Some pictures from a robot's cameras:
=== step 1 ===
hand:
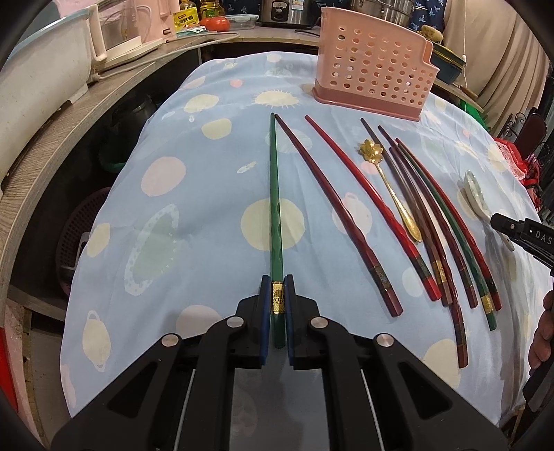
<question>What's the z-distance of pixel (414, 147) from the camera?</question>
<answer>0.222 metres.</answer>
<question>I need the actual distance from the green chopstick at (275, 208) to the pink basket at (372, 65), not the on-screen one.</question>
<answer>0.238 metres.</answer>
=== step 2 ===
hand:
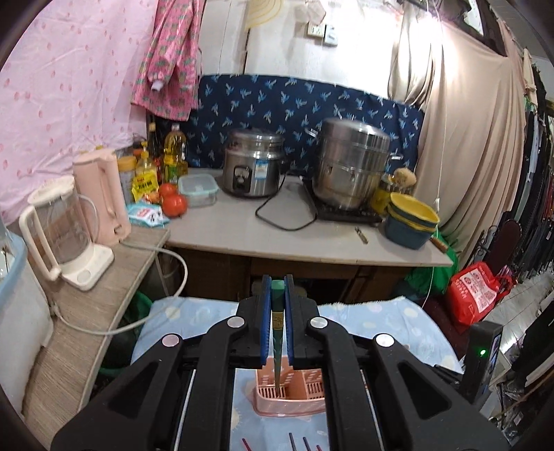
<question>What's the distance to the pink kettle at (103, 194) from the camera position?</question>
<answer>0.384 metres.</answer>
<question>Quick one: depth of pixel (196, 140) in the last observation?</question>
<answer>1.007 metres.</answer>
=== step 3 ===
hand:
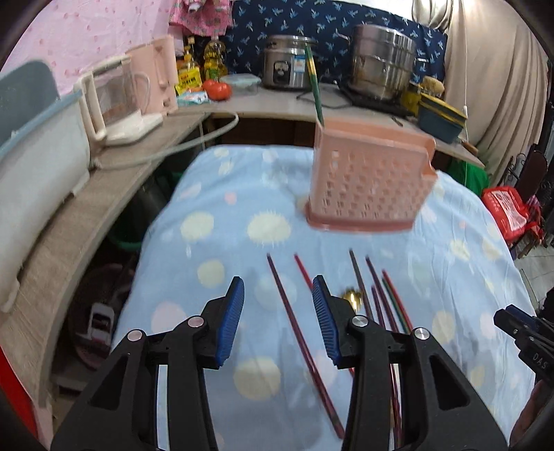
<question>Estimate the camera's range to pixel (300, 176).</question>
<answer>0.390 metres.</answer>
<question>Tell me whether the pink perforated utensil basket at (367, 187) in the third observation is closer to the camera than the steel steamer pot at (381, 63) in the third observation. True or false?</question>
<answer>True.</answer>
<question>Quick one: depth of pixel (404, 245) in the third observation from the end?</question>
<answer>0.149 metres.</answer>
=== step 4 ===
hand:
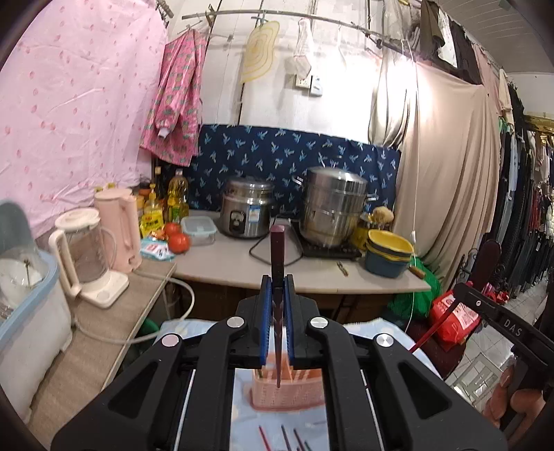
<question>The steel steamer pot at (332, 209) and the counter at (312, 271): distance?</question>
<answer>0.259 metres.</answer>
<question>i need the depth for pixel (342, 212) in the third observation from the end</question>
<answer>0.781 metres.</answer>
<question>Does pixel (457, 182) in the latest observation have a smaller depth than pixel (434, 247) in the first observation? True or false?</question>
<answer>False.</answer>
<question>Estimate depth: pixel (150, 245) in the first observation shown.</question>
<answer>0.138 metres.</answer>
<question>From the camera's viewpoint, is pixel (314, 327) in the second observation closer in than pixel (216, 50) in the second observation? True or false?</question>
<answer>True.</answer>
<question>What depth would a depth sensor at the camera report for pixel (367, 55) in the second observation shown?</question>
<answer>0.819 metres.</answer>
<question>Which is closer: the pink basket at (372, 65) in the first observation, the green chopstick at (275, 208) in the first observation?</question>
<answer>The green chopstick.</answer>
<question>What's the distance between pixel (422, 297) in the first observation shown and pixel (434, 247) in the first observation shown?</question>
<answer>0.047 metres.</answer>
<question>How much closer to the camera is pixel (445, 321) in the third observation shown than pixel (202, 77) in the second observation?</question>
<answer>0.605 metres.</answer>
